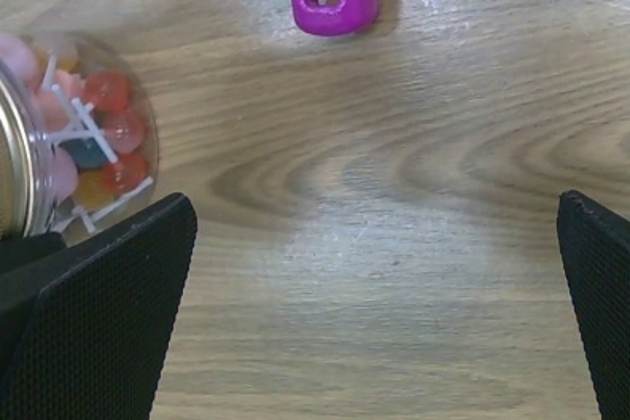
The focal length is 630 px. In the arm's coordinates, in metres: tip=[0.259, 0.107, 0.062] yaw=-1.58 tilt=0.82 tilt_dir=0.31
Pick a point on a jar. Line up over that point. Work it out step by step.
Jar: pixel (19, 134)
Going straight down, the gripper lands at: (429, 171)
Error right in the image ~ -0.099 m
Error up in the image ~ 0.016 m
Image right, in the arm's axes = (cos(yaw), sin(yaw)) = (cos(-1.58), sin(-1.58)) = (-0.009, -1.000)
Image up, in the arm's axes = (-sin(yaw), cos(yaw)) = (1.000, -0.009)
Move = error right * image right + error up * image up = -0.099 * (-0.009, -1.000) + 0.016 * (1.000, -0.009) = (0.017, 0.099) m
Goal = tip + move = (0.259, 0.107) + (0.017, 0.099) = (0.276, 0.206) m
Length of the move = sqrt(0.017**2 + 0.099**2) = 0.100 m
Lined up already (within 0.02 m)? 0.100 >= 0.02, so no
